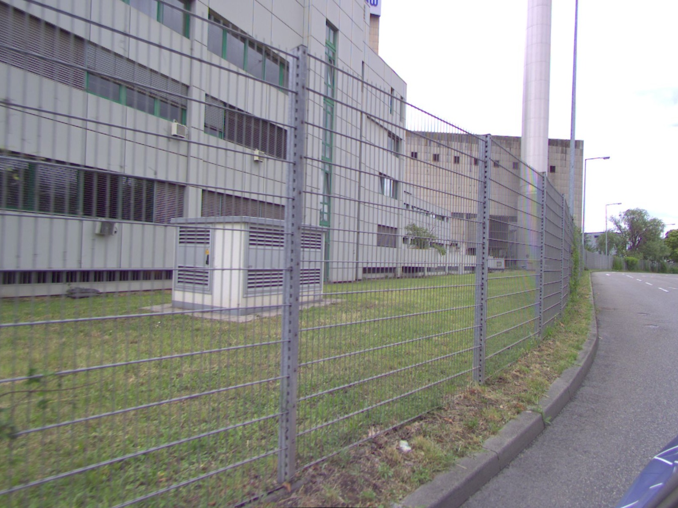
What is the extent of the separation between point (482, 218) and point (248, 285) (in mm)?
4952

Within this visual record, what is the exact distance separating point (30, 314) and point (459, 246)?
919cm

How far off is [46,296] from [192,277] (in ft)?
24.9

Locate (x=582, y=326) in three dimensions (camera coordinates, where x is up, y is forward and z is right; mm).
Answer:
(-1261, 7760, 4410)

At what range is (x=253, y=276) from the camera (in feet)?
26.3

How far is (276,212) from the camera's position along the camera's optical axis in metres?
22.4

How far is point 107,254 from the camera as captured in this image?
567 inches

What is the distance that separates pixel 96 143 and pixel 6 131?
2574 mm

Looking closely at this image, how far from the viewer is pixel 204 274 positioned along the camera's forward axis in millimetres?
8357

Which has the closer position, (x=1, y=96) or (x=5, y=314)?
(x=1, y=96)

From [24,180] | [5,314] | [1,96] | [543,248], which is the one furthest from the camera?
[24,180]

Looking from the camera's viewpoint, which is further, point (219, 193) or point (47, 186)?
point (219, 193)

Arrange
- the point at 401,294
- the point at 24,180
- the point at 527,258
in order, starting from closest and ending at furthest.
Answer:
the point at 527,258 < the point at 401,294 < the point at 24,180

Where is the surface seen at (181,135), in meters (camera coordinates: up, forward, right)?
(0.53, 1.94, -0.73)

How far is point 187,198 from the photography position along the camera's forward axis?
673 inches

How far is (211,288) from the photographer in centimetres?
822

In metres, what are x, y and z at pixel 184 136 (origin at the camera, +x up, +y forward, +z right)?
(0.54, 1.97, -0.73)

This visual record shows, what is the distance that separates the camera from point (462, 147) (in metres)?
3.86

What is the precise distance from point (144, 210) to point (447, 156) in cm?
1486

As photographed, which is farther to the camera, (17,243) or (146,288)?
(146,288)

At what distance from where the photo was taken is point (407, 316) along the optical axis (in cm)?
805

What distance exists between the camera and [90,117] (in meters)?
1.70

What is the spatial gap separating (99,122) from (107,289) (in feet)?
48.3
